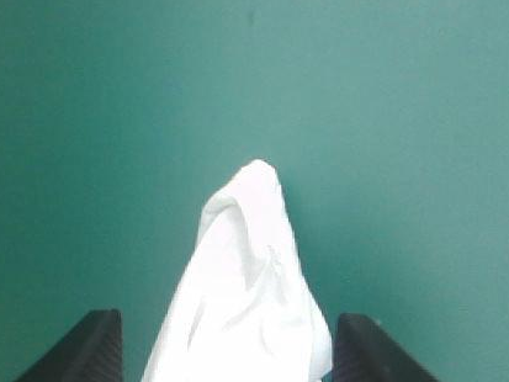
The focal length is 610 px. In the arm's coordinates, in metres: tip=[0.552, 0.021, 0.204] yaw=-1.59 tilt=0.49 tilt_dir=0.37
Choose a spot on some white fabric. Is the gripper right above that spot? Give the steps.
White fabric: pixel (255, 340)
Where the gripper would land: (279, 309)
Error right in the picture: about -0.009 m
Error up in the picture: about -0.012 m
Picture right, in the arm's axes = (cos(yaw), sin(yaw)) = (cos(-1.59), sin(-1.59)) = (-0.019, -1.000)
Picture up, in the arm's axes = (-sin(yaw), cos(yaw)) = (1.000, -0.019)
Move = error right * picture right + error up * picture up = -0.009 * (-0.019, -1.000) + (-0.012) * (1.000, -0.019) = (-0.012, 0.009) m
New position = tip + move = (0.552, 0.021) + (-0.012, 0.009) = (0.540, 0.030) m
Distance to move = sqrt((-0.012)^2 + 0.009^2) = 0.015 m
Lined up (within 0.02 m)? 0.015 < 0.02, so yes
